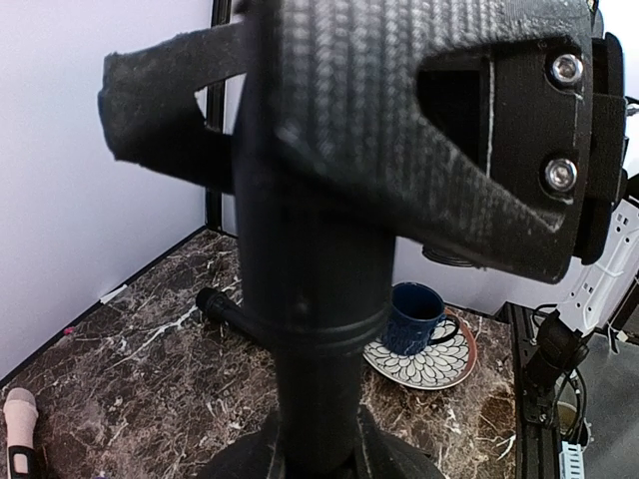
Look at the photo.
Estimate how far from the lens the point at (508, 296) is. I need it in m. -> Around 0.658 m.
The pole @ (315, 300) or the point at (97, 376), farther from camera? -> It would be the point at (97, 376).
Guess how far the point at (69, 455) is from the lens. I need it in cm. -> It's 28.9 cm away.
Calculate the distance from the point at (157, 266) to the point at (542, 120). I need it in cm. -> Roughly 69.0 cm in a straight line.
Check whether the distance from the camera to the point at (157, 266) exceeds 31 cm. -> yes
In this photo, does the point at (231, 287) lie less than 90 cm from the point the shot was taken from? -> yes
